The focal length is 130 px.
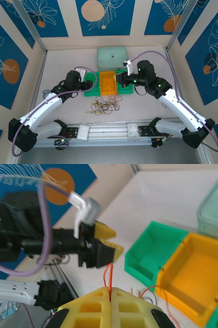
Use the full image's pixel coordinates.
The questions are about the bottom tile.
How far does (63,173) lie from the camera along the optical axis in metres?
0.620

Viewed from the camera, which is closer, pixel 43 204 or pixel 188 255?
pixel 43 204

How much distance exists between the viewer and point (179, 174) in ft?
1.930

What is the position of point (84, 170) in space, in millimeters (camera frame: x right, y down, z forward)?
(-121, -379, 667)

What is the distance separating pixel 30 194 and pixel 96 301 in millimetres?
221

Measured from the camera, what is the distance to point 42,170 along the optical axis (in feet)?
1.874

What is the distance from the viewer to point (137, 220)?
0.574m

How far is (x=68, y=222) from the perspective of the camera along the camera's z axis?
730 millimetres

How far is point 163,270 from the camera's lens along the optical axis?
0.328 m

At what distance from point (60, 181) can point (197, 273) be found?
2.154 ft

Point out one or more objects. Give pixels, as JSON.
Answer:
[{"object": "thin orange-red cable", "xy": [110, 278]}]

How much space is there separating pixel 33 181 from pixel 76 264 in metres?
0.410

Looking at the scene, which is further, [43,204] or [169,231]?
[169,231]

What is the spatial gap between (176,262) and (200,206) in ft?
0.535

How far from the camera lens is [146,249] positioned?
1.510ft

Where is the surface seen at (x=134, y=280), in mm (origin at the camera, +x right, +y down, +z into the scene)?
(86, 113, 441)

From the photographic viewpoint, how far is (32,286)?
1.403 feet

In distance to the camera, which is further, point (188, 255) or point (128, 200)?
point (128, 200)
